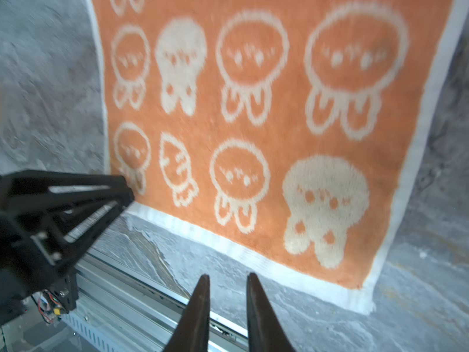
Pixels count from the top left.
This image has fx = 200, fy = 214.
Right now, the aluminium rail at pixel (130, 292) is 22 cm from the gripper tips.
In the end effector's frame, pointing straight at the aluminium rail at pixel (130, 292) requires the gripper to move down.
